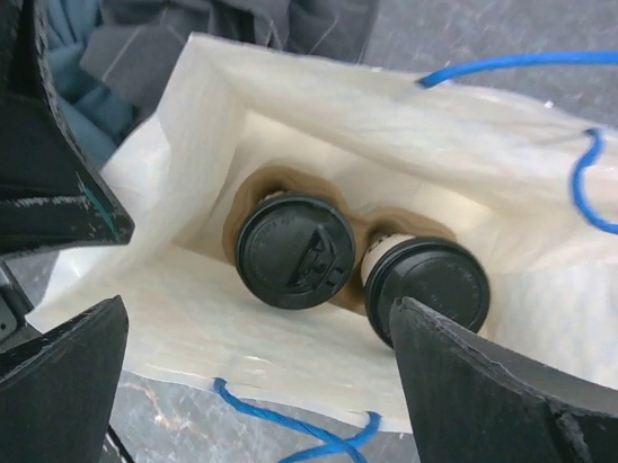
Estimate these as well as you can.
Measured side to side, is the black lid @ (296, 238) larger than 100mm? Write 1 for yes and 0 for no.

0

Identify the one closer to the camera: the teal cloth @ (97, 112) or the black lid @ (296, 238). Reply in plain English.

Of the teal cloth @ (97, 112) and the black lid @ (296, 238), the lower depth value goes to the black lid.

Find the distance between the dark grey cloth @ (309, 18) and the camera. In millimetres, please. Reply in plain English.

The dark grey cloth @ (309, 18) lies at roughly 478mm from the camera.

